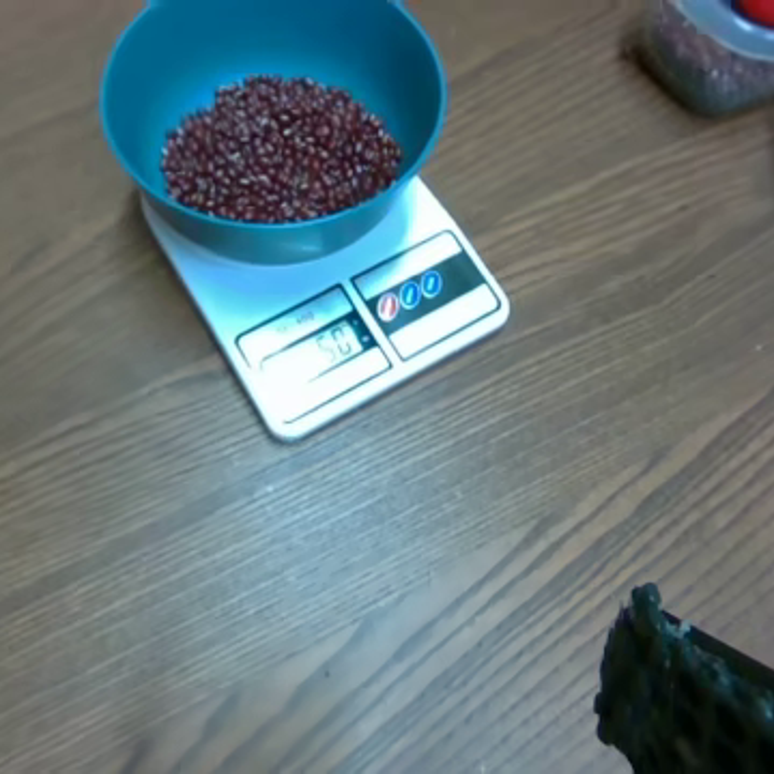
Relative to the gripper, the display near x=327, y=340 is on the right.
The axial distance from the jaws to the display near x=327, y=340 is 0.281m.
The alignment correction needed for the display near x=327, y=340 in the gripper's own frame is 0.022m right and 0.071m down.
